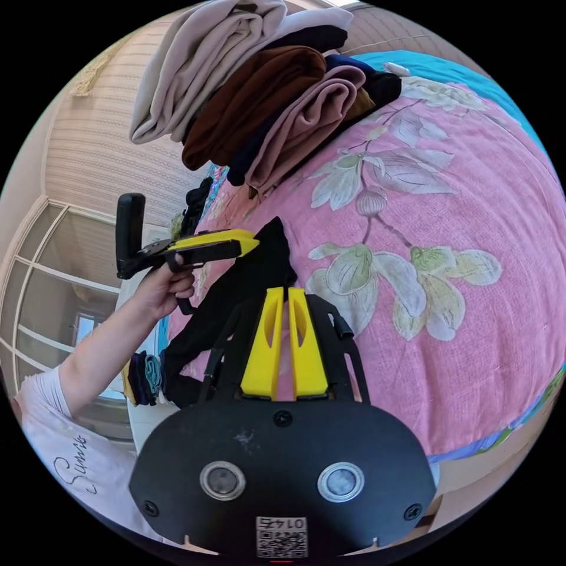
From where the picture was taken, the spot at (142, 262) is about 16.8 cm away.
Seen from the camera, the spot at (243, 355) lies at a depth of 7.2 cm.
The distance from the camera to the spot at (304, 190) comes out to 20.2 cm.
The spot at (368, 342) appears at a camera distance of 11.5 cm.
The camera sees the spot at (140, 288) at a depth of 18.6 cm.
From the lens, the spot at (302, 229) is about 19.3 cm away.
The depth of the spot at (363, 352) is 11.7 cm.
The real-world distance between the spot at (304, 190) and the spot at (140, 288) is approximately 27.0 cm.
